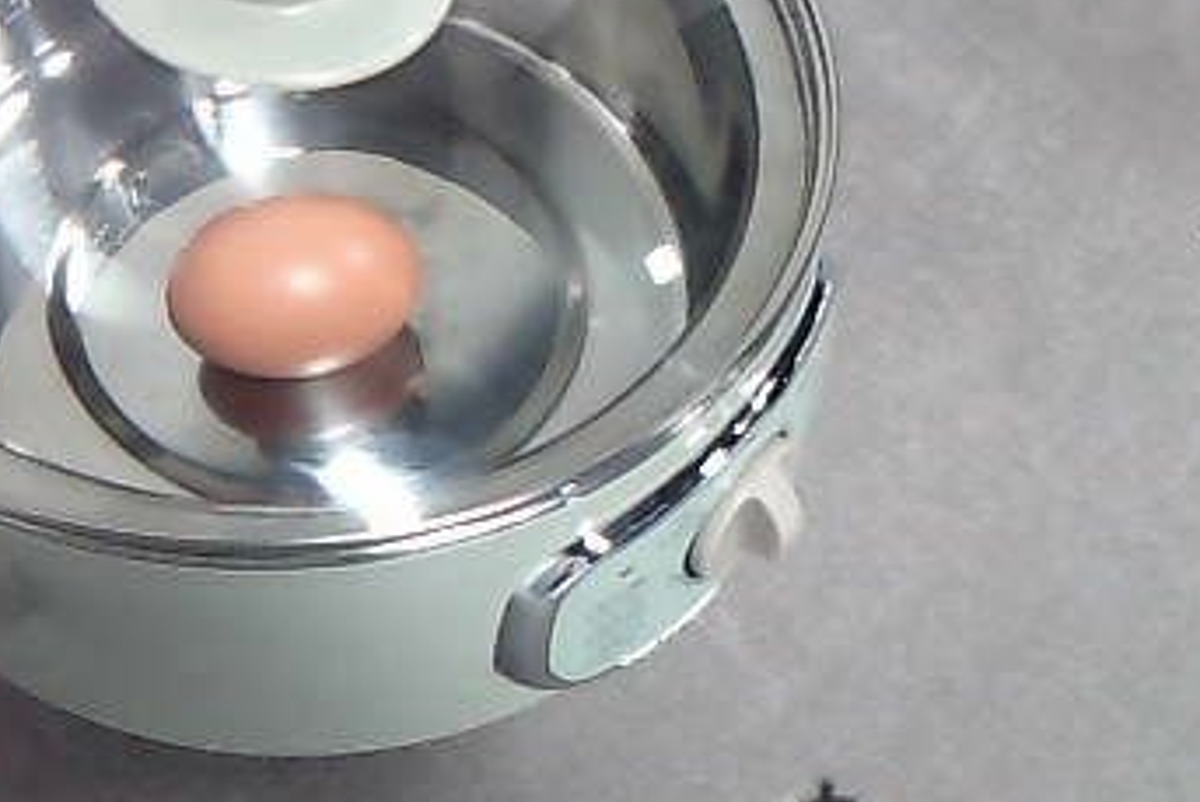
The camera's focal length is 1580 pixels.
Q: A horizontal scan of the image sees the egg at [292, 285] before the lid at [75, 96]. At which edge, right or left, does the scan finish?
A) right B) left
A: B) left
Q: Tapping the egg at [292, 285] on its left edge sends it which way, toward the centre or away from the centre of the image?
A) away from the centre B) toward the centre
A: B) toward the centre
